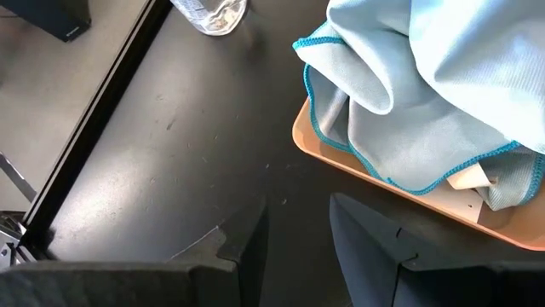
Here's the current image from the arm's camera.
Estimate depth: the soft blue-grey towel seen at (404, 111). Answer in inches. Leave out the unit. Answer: 7.3
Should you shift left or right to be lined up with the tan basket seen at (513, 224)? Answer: right
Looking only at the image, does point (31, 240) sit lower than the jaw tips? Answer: yes
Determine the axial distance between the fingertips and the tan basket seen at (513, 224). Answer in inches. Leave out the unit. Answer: 2.3
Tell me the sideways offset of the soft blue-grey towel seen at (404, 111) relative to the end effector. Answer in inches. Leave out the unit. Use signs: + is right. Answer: 3.0
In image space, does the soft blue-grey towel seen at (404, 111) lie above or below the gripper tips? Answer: above
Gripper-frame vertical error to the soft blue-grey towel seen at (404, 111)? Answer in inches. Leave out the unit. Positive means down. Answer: -0.8
